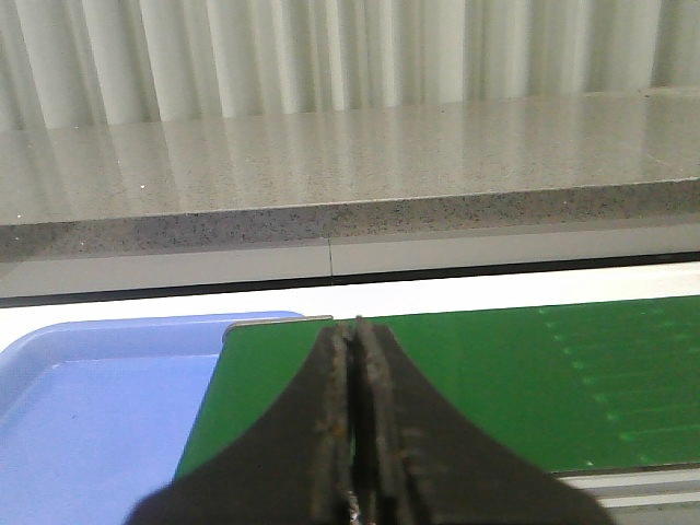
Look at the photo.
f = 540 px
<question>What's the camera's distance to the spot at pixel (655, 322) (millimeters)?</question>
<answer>353</answer>
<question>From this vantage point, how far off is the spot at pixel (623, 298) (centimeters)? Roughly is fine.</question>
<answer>49</answer>
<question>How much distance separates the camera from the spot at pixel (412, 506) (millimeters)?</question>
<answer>52</answer>
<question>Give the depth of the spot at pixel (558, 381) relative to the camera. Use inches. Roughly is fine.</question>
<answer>12</answer>
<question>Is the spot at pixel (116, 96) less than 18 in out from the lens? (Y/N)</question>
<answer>N</answer>
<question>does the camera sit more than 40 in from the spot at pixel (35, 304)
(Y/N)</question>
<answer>N</answer>
